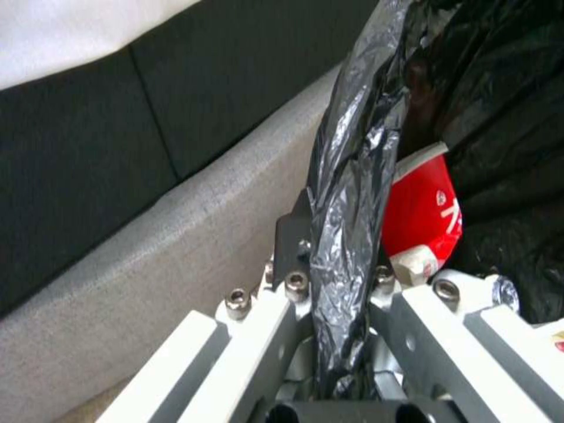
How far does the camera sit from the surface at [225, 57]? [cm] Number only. 27.5
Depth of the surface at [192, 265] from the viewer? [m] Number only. 0.322
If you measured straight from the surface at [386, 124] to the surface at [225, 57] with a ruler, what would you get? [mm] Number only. 218
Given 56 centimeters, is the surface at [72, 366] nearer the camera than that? Yep.
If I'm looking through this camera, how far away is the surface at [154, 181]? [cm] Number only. 28.2
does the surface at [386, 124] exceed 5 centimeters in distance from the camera Yep.
